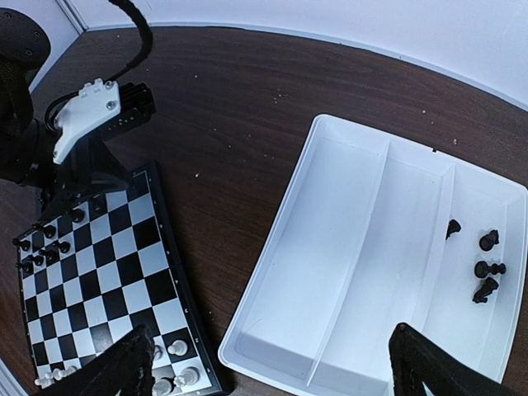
**Question:** Give the horizontal offset in the image from the fingertips to the black pawn @ <488, 241>.
Options: right 9.4 inches | left 9.4 inches
**Answer:** right 9.4 inches

**Question:** Is the board @ <120, 280> left or right of the robot hand?
Options: left | right
**Answer:** left

**Question:** By how much, and which way, is the white tray @ <358, 260> off to the side of the gripper?
Options: right 3.5 inches | left 3.5 inches
**Answer:** right 3.5 inches

**Question:** Is the white tray @ <358, 260> beyond where the jaws end up after a 10 inches advance along their pointing direction?
Options: Yes | No
**Answer:** No

